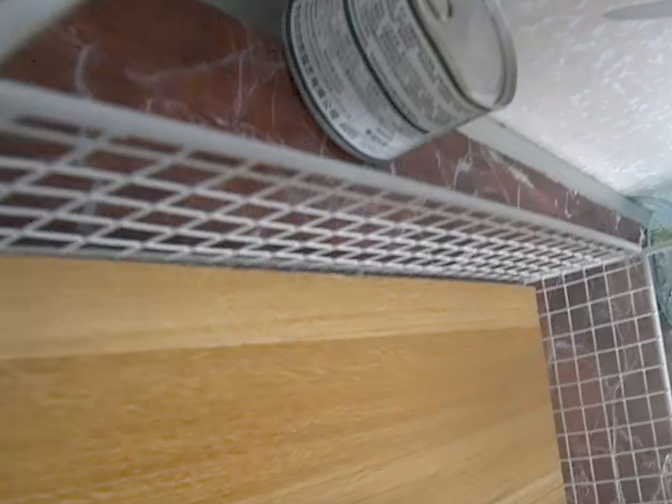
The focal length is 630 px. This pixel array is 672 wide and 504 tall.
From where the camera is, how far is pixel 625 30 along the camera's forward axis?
0.339 meters

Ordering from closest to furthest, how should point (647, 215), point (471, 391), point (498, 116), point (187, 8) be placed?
1. point (187, 8)
2. point (471, 391)
3. point (498, 116)
4. point (647, 215)

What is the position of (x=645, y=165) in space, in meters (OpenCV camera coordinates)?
(0.287, -0.079, 0.550)

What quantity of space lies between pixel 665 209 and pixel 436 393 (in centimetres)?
44.6

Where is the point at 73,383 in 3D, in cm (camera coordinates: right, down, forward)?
(-5.7, 2.9, 17.4)

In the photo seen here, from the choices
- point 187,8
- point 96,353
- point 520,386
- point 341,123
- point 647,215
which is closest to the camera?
point 96,353

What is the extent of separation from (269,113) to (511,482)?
7.45 inches

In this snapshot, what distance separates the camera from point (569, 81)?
38.9 cm

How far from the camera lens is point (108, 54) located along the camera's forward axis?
8.49 inches

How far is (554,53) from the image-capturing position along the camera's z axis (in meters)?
0.359

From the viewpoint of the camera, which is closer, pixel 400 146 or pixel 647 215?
pixel 400 146

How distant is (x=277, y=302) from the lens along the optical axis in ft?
0.728

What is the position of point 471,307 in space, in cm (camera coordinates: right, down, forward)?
(6.5, 2.5, 30.2)

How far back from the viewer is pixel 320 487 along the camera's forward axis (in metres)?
0.217

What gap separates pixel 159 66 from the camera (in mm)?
227

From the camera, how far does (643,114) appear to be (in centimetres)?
44.6

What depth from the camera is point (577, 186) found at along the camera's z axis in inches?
18.70

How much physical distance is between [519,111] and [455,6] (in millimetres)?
187

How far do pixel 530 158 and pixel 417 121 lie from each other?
0.617 ft

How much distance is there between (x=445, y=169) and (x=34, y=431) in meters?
0.222

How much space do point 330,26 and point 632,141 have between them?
34.5cm

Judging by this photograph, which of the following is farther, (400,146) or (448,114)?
(400,146)
